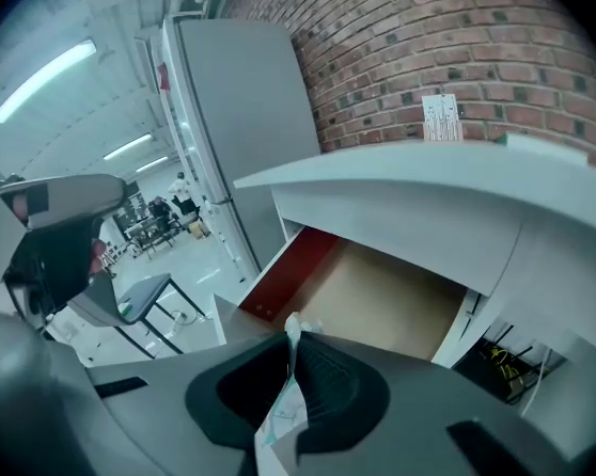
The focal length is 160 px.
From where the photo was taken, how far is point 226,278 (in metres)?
1.391

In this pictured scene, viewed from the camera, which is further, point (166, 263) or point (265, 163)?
point (166, 263)

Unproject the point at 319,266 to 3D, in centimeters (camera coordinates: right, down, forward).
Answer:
(4.9, 6.3, 35.5)

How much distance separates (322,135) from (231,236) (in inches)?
26.85

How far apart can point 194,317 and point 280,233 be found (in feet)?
3.379

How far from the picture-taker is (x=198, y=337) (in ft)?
2.899

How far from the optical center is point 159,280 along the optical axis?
688 millimetres

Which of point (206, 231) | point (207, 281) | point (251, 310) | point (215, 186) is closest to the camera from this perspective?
point (251, 310)

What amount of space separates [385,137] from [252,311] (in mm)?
727

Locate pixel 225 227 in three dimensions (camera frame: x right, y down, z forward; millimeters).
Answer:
(-323, -49, 689)

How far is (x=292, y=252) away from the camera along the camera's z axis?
1.033ft

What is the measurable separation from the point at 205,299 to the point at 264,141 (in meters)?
1.277

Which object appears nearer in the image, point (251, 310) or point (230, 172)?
point (251, 310)

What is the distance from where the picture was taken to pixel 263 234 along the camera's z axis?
691 mm

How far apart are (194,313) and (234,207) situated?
41.87 inches

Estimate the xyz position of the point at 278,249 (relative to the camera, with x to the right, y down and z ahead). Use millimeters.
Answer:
(-93, 52, 750)

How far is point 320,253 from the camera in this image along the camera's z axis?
0.350 metres

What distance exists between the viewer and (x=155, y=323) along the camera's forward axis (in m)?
1.062

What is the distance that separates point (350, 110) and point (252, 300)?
795 millimetres

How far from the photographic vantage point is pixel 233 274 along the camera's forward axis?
1404 millimetres

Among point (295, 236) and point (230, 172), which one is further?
point (230, 172)

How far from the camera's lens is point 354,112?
0.580m

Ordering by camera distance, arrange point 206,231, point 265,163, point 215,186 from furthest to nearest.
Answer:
point 206,231, point 265,163, point 215,186
